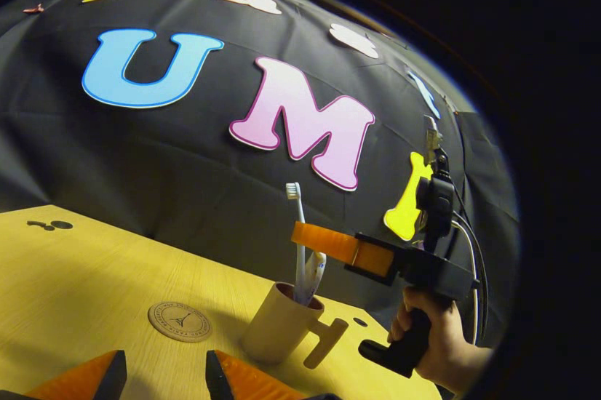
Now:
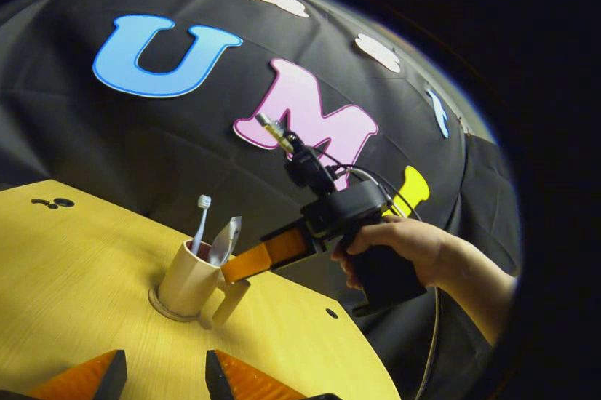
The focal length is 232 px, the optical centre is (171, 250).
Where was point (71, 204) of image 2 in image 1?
[69, 226]
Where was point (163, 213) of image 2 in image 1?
[167, 233]
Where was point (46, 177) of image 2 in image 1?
[45, 203]
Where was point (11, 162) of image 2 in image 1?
[10, 188]
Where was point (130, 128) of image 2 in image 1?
[124, 143]
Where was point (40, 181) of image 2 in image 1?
[39, 206]
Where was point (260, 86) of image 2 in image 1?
[250, 86]
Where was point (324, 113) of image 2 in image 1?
[319, 107]
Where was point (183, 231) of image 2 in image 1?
[189, 250]
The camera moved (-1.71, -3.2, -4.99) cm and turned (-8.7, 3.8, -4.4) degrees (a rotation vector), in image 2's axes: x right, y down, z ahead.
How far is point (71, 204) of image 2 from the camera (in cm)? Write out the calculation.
Same point in image 1: (69, 226)
Lens distortion: too large to triangulate
Depth ~ 53.1 cm
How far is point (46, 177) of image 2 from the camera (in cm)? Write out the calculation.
Same point in image 1: (45, 203)
Lens distortion: too large to triangulate
Depth ~ 58.3 cm
